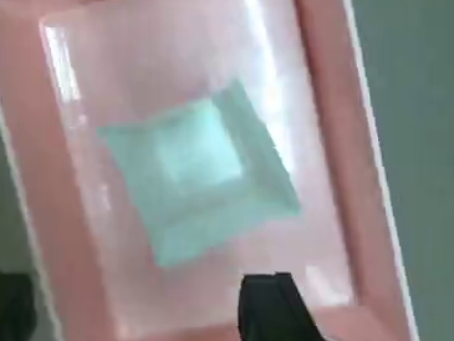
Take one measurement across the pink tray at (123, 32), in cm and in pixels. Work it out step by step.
True size: about 23.6 cm
Opposite edges: (20, 203), (375, 132)
Apparent size = sqrt((375 - 20)^2 + (203 - 132)^2) = 362 px
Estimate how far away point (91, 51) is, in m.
0.41
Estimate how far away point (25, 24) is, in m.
0.39
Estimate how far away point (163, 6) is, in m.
0.40
